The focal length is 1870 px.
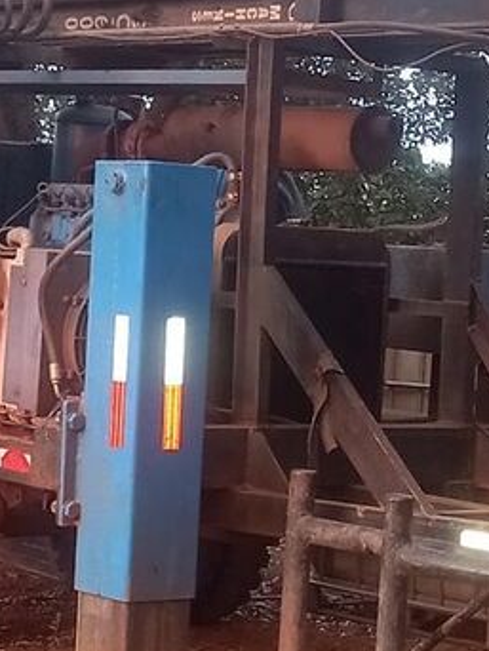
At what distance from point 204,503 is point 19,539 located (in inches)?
52.2

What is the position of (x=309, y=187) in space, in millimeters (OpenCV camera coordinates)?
(453, -965, 13184)

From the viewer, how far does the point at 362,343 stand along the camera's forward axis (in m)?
6.96

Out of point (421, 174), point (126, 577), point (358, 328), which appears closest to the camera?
point (126, 577)

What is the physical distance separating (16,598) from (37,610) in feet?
0.90

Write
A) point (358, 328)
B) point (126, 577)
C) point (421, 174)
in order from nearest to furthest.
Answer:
point (126, 577)
point (358, 328)
point (421, 174)

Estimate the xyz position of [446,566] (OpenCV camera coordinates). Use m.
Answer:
(0.55, 0.66, 5.12)

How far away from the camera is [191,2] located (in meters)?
6.85

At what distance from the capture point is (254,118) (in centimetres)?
641

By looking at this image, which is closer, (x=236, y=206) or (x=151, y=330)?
(x=151, y=330)

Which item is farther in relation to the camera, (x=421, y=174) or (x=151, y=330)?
(x=421, y=174)

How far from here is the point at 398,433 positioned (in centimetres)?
687

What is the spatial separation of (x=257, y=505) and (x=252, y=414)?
34cm

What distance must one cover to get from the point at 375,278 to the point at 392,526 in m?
1.76

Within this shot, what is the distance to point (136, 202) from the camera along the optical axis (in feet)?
18.4

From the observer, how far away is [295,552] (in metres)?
5.67

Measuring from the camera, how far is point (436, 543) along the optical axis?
5.29 m

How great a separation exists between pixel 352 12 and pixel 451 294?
129 cm

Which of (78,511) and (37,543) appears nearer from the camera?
(78,511)

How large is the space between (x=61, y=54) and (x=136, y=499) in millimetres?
2739

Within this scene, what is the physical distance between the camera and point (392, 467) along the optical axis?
6.09m

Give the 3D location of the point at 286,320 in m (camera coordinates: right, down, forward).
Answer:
(0.14, -0.02, 6.35)

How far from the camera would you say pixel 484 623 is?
8.56 metres
